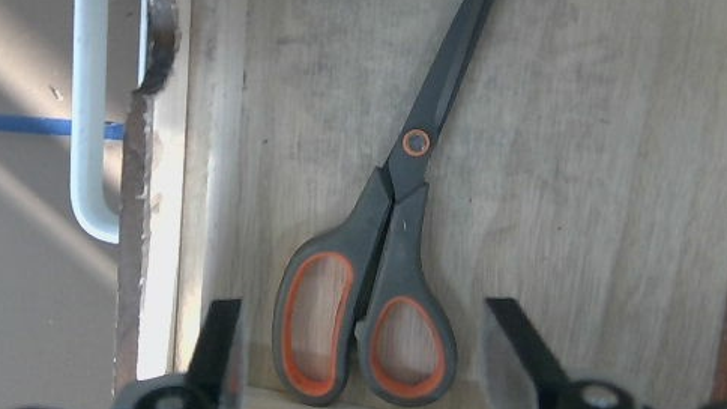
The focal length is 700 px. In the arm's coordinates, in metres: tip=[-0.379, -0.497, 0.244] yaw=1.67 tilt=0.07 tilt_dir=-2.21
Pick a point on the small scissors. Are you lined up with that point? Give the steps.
Small scissors: at (371, 253)
Going straight down, the gripper lands at: (368, 208)
Error right in the picture ~ 0.001 m
Error up in the picture ~ -0.018 m
Picture right, in the arm's axes = (cos(yaw), sin(yaw)) = (cos(1.67), sin(1.67)) = (-0.099, 0.995)
Picture up, in the arm's axes = (-sin(yaw), cos(yaw)) = (-0.995, -0.099)
Move = error right * picture right + error up * picture up = 0.001 * (-0.099, 0.995) + (-0.018) * (-0.995, -0.099) = (0.018, 0.003) m
Target = tip + move = (-0.379, -0.497) + (0.018, 0.003) = (-0.361, -0.494) m
Distance to move = sqrt(0.018**2 + 0.003**2) = 0.018 m
Lined up (within 0.02 m)? 0.018 < 0.02, so yes
